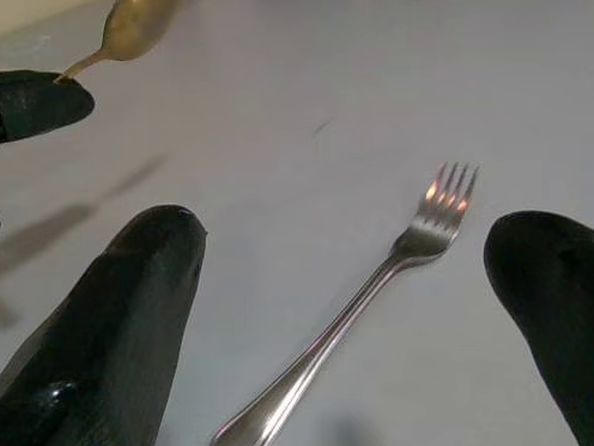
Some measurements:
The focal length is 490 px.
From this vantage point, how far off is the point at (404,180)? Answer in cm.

26.5 cm

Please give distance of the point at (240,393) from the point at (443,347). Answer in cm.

7.7 cm

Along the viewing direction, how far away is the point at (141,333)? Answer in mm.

70 mm

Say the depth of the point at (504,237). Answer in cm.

9.4 cm

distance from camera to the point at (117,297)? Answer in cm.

6.8 cm

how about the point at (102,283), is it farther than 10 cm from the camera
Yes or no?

no

